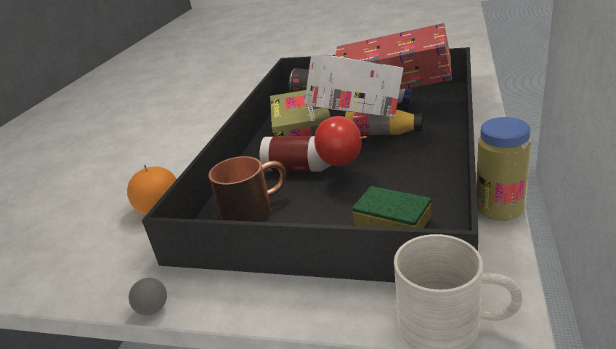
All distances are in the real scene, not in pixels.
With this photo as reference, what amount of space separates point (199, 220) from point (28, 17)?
39.68 inches

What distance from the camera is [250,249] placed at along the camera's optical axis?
61.1 cm

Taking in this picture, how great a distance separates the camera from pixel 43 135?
1125mm

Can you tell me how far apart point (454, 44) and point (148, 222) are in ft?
3.050

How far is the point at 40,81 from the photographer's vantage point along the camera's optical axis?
1.331 meters

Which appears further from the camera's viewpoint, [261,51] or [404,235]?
[261,51]

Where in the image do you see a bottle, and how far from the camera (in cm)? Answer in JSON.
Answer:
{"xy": [292, 153], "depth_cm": 78.9}

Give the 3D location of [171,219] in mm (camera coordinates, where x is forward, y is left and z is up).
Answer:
(624, 169, -55)

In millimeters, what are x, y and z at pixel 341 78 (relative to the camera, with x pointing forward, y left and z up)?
(771, -51, 147)

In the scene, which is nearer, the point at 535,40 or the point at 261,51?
the point at 261,51

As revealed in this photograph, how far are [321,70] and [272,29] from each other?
3.097 ft

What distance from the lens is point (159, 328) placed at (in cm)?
57.3

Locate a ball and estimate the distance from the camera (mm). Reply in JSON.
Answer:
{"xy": [147, 296], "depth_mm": 569}

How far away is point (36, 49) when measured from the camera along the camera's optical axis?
1.319 metres

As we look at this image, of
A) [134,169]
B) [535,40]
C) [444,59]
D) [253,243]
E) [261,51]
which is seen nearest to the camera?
[253,243]

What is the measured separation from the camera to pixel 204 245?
628 millimetres

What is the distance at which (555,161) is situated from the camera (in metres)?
1.778

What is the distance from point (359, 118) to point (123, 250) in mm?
438

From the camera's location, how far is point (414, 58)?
836mm
